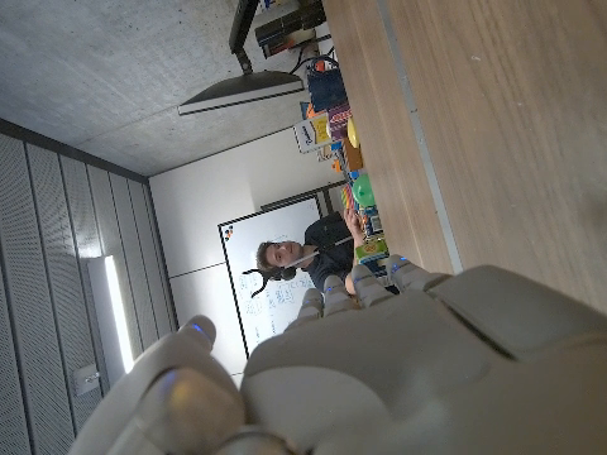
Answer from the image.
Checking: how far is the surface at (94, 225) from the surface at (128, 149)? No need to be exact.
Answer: 2 feet
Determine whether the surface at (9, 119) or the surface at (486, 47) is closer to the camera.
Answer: the surface at (486, 47)
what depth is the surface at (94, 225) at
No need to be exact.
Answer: 6 feet
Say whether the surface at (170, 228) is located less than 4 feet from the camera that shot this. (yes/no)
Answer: no
